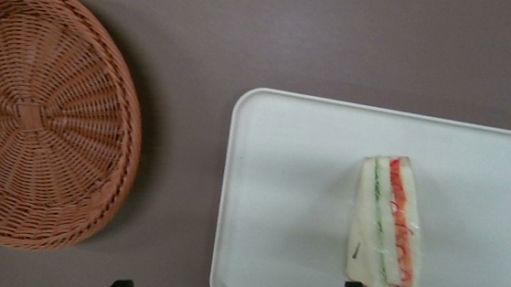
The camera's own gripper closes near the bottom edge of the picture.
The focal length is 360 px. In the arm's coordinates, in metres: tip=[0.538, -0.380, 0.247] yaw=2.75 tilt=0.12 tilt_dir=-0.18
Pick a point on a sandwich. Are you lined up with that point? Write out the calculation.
Sandwich: pixel (387, 226)
Going straight down, the gripper lands at: (282, 177)
Error right in the picture ~ 0.104 m
Error up in the picture ~ -0.034 m
Picture right, in the arm's axes = (cos(yaw), sin(yaw)) = (cos(2.75), sin(2.75)) = (-0.924, 0.382)
Picture up, in the arm's axes = (-sin(yaw), cos(yaw)) = (-0.382, -0.924)
Move = error right * picture right + error up * picture up = 0.104 * (-0.924, 0.382) + (-0.034) * (-0.382, -0.924) = (-0.083, 0.071) m
Goal = tip + move = (0.538, -0.380) + (-0.083, 0.071) = (0.455, -0.309) m
Length of the move = sqrt((-0.083)**2 + 0.071**2) = 0.109 m
Lined up (within 0.02 m)? 0.109 >= 0.02, so no
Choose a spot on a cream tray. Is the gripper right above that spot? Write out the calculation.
Cream tray: pixel (285, 195)
Going straight down, the gripper lands at: (282, 177)
Error right in the picture ~ 0.003 m
Error up in the picture ~ -0.020 m
Picture right, in the arm's axes = (cos(yaw), sin(yaw)) = (cos(2.75), sin(2.75)) = (-0.924, 0.382)
Picture up, in the arm's axes = (-sin(yaw), cos(yaw)) = (-0.382, -0.924)
Move = error right * picture right + error up * picture up = 0.003 * (-0.924, 0.382) + (-0.020) * (-0.382, -0.924) = (0.005, 0.020) m
Goal = tip + move = (0.538, -0.380) + (0.005, 0.020) = (0.543, -0.360) m
Length of the move = sqrt(0.005**2 + 0.020**2) = 0.021 m
Lined up (within 0.02 m)? 0.021 >= 0.02, so no
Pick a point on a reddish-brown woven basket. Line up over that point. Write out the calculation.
Reddish-brown woven basket: pixel (37, 130)
Going straight down, the gripper lands at: (282, 177)
Error right in the picture ~ -0.281 m
Error up in the picture ~ 0.056 m
Picture right, in the arm's axes = (cos(yaw), sin(yaw)) = (cos(2.75), sin(2.75)) = (-0.924, 0.382)
Picture up, in the arm's axes = (-sin(yaw), cos(yaw)) = (-0.382, -0.924)
Move = error right * picture right + error up * picture up = -0.281 * (-0.924, 0.382) + 0.056 * (-0.382, -0.924) = (0.238, -0.159) m
Goal = tip + move = (0.538, -0.380) + (0.238, -0.159) = (0.776, -0.539) m
Length of the move = sqrt(0.238**2 + (-0.159)**2) = 0.286 m
Lined up to begin with (within 0.02 m)? 0.286 >= 0.02, so no
